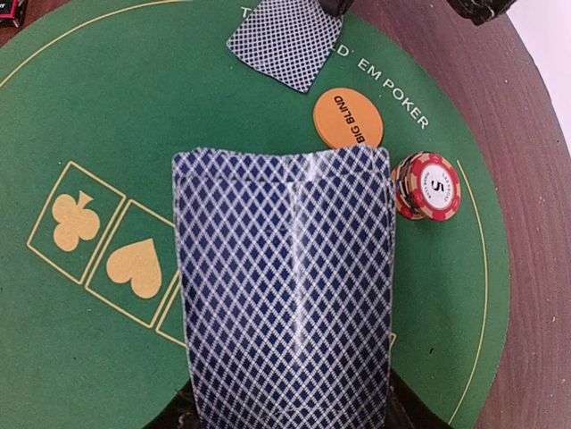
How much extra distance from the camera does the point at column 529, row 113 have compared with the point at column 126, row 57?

0.119 meters

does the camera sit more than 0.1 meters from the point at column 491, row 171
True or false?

True

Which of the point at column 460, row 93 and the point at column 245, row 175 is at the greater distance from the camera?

The point at column 460, row 93

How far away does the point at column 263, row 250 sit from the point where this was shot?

0.073 meters

